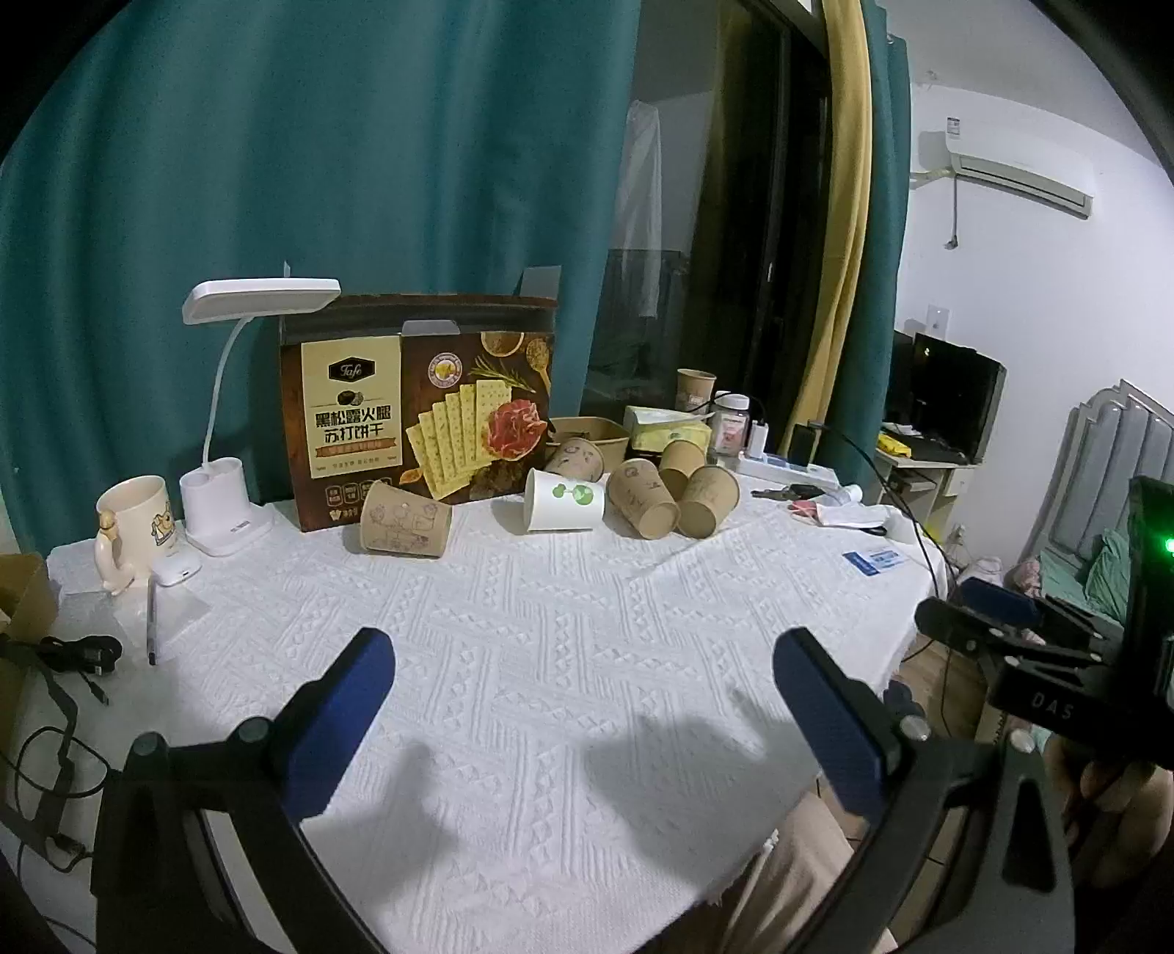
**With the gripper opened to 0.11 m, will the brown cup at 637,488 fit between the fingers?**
yes

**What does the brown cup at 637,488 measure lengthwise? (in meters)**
0.096 m

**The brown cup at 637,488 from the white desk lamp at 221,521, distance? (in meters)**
0.492 m

